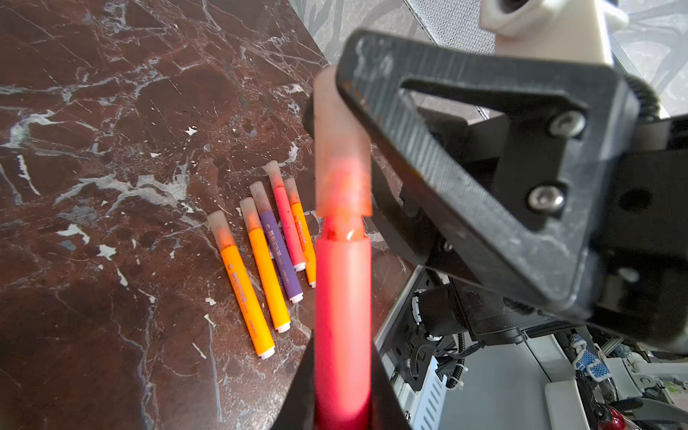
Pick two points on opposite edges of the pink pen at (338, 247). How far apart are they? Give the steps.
Actual size ≈ 1.3 cm
Edge pixels: (316, 247), (371, 247)
Apparent size = 371 − 316 = 55 px
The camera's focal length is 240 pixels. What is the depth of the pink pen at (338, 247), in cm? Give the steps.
Distance = focal length × actual size / apparent size = 240 × 1.3 / 55 = 5.7 cm
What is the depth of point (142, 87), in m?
0.254
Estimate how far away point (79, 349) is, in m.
0.152
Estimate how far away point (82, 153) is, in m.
0.197
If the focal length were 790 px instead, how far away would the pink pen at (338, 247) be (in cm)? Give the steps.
Distance = focal length × actual size / apparent size = 790 × 1.3 / 55 = 18.7 cm
